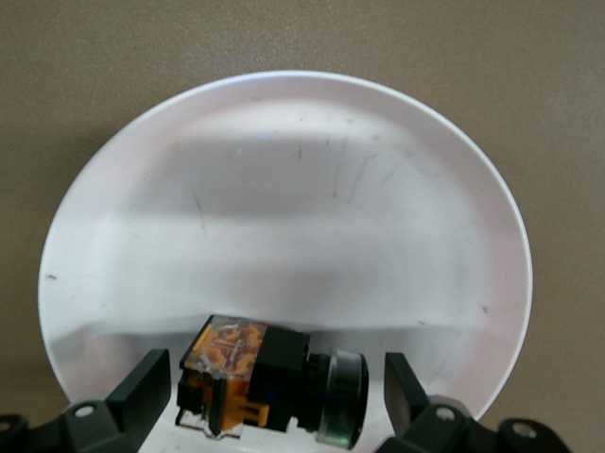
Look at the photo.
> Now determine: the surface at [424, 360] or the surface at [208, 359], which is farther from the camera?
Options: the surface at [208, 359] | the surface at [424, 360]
the surface at [424, 360]
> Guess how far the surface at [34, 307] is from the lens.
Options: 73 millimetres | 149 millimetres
149 millimetres
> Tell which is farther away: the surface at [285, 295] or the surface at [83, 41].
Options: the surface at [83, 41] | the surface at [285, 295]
the surface at [285, 295]
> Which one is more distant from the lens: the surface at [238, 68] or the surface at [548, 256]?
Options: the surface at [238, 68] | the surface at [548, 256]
the surface at [548, 256]
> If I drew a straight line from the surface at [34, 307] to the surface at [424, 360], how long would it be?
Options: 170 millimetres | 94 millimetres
170 millimetres
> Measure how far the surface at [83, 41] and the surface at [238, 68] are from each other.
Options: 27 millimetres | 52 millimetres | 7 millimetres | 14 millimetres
52 millimetres
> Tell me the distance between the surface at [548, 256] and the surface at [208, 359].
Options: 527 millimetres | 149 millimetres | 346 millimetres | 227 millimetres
149 millimetres
